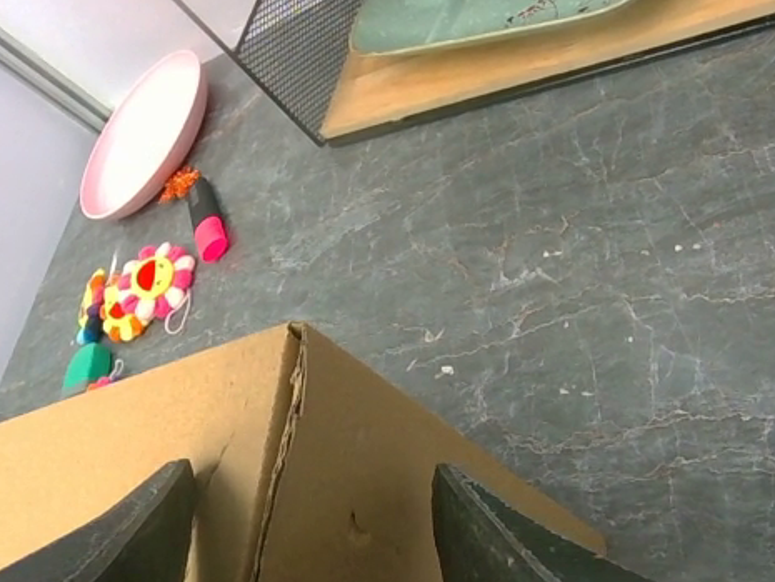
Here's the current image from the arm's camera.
Is the highlighter at 207,224 located left of the jaws in this frame? Yes or no?
Answer: Yes
From the highlighter at 207,224, in which camera directions and by how much does the corrugated brown paper box at 312,454 lie? Left/right, up/down, forward/back please. Measure in inches.
Answer: Right by 3.6 inches, down by 5.7 inches, back by 15.1 inches
